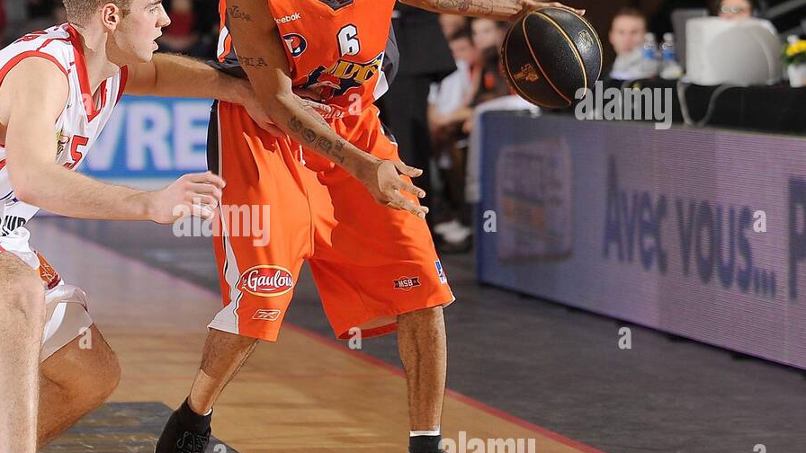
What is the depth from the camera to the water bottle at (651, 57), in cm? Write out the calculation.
Opposite edges: (648, 32), (655, 76)
Actual size across the view ≈ 25.4 cm
Size in pixels = √((655 - 648)² + (76 - 32)²) = 45 px
Focal length ≈ 1770 px
Depth = focal length × actual size / size in pixels = 1770 × 25.4 / 45 = 999.1 cm
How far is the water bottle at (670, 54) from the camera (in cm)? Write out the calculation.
Opposite edges: (670, 33), (671, 79)
Actual size across the view ≈ 26.2 cm
Size in pixels = √((671 - 670)² + (79 - 33)²) = 46 px
Depth = focal length × actual size / size in pixels = 1770 × 26.2 / 46 = 1008.1 cm
